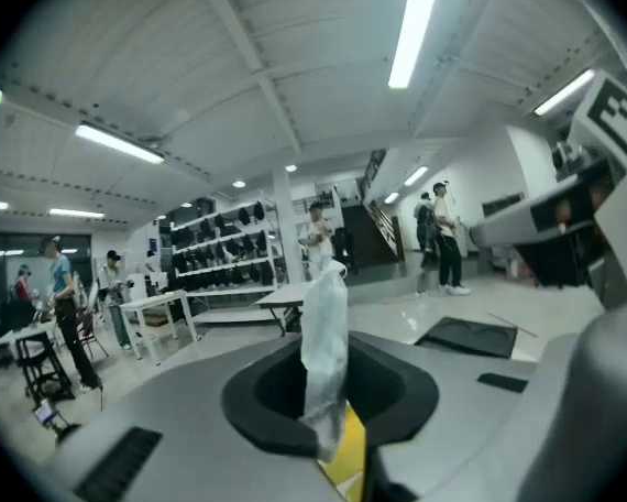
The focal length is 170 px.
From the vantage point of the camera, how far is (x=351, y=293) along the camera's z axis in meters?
2.606

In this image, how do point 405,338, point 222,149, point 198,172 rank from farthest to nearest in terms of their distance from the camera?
point 198,172, point 222,149, point 405,338

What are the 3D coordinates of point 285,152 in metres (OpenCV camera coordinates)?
(-0.486, -1.661, 2.532)

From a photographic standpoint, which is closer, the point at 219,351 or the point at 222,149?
the point at 219,351

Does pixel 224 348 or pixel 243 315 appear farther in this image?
pixel 243 315

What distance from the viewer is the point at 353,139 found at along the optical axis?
2348 millimetres

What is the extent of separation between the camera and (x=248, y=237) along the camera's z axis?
216.5 cm

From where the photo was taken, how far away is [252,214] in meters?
2.278

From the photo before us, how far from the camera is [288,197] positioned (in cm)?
258.8

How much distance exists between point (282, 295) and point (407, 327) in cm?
134.9

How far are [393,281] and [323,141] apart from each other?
2552 millimetres

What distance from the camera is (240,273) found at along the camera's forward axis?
2.274 meters

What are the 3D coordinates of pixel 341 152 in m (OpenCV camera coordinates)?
(0.444, -1.594, 2.409)

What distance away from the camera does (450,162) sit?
2.712 meters

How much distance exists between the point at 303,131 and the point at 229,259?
2194 millimetres

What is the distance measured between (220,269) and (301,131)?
2.366 m

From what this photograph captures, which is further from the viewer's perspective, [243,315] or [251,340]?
[243,315]

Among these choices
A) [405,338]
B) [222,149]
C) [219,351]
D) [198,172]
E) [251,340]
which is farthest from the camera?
[198,172]

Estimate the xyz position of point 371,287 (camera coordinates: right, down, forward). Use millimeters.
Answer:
(920, 596, 2533)

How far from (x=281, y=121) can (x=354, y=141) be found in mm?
1286

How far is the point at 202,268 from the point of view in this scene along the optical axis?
2.343 meters

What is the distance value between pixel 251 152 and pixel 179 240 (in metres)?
1.934

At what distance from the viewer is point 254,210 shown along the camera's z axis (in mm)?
2128
